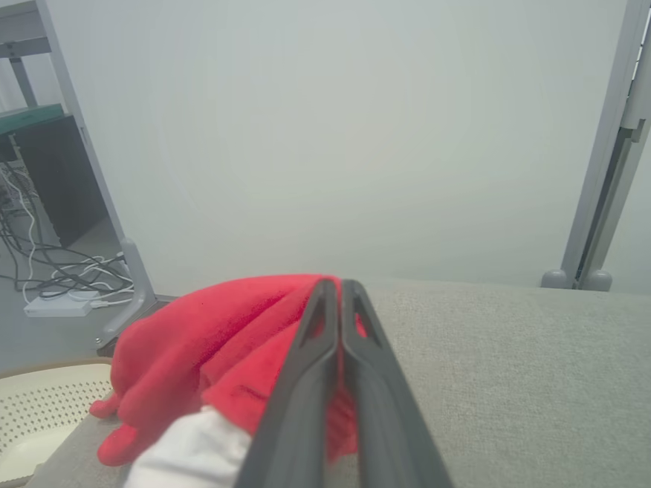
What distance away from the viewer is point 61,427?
722mm

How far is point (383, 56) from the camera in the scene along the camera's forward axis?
22.90 inches

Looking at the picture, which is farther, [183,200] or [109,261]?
[109,261]

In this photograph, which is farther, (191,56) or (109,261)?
(109,261)

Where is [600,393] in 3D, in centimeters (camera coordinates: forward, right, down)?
(24.7, 20.3, 11.0)

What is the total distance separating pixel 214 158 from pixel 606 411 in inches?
28.83

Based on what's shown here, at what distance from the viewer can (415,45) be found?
0.562 meters

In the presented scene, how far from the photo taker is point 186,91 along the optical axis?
2.328 feet

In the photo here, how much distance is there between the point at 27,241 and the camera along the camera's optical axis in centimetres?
149.2

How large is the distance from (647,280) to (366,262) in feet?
1.702

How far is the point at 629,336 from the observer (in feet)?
0.989

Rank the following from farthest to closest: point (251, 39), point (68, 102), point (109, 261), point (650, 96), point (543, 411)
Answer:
point (109, 261)
point (68, 102)
point (251, 39)
point (650, 96)
point (543, 411)

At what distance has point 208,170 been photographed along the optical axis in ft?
2.545

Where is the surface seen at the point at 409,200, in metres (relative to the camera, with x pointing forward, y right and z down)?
(0.674, 0.155, -0.079)

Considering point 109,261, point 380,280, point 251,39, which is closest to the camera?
point 380,280

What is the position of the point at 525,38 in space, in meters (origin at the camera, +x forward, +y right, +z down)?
(0.514, 0.286, -0.294)

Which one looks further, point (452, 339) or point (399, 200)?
point (399, 200)

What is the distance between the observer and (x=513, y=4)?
0.501 m

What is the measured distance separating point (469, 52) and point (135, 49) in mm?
591

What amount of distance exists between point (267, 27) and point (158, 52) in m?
0.222

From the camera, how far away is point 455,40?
1.778 ft

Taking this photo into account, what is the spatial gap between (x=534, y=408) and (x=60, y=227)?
70.73 inches

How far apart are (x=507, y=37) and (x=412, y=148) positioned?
0.208 m
